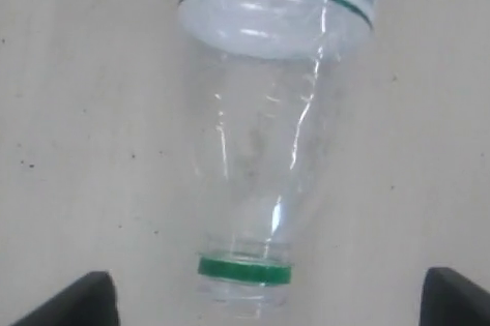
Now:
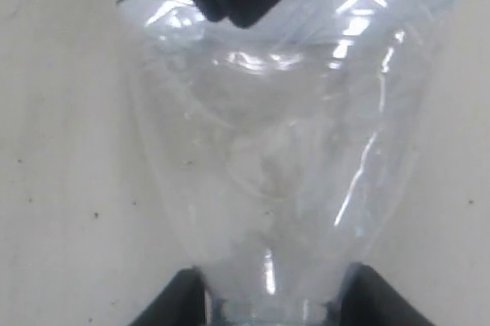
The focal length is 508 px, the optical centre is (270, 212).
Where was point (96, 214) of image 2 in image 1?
[133, 156]
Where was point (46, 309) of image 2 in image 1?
[90, 215]
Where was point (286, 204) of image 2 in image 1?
[265, 169]
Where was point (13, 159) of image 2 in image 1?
[81, 108]
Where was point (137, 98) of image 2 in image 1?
[173, 78]
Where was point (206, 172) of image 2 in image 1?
[214, 138]
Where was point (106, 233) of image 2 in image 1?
[138, 169]
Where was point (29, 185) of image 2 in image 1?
[89, 128]
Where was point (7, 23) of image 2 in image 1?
[88, 9]
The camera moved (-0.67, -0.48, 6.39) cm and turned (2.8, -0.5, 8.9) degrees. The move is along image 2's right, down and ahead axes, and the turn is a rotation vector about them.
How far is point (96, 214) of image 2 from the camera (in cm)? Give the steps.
In image 1: (133, 156)
Lens distortion: small
With the camera's turn undone = (133, 156) rotated by (-2.8, 0.5, -8.9) degrees = (133, 202)
Shift in x = 133 - 96 = 37 px
Pixels from centre = 133 - 270 = -137 px
Depth = (focal length · move right - pixels from centre · move ahead) / shift = (508 · (-0.67) - (-137) · 6.39) / 37 = (-340.36 - (-875.43)) / 37 = 535.07 / 37 = 14.5 cm
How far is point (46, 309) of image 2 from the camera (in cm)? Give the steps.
In image 1: (90, 215)
Lens distortion: small
With the camera's turn undone = (90, 215) rotated by (-2.8, 0.5, -8.9) degrees = (99, 267)
Shift in x = 99 - 46 = 53 px
Pixels from centre = 99 - 270 = -171 px
Depth = (focal length · move right - pixels from centre · move ahead) / shift = (508 · (-0.67) - (-171) · 6.39) / 53 = (-340.36 - (-1092.69)) / 53 = 752.33 / 53 = 14.2 cm
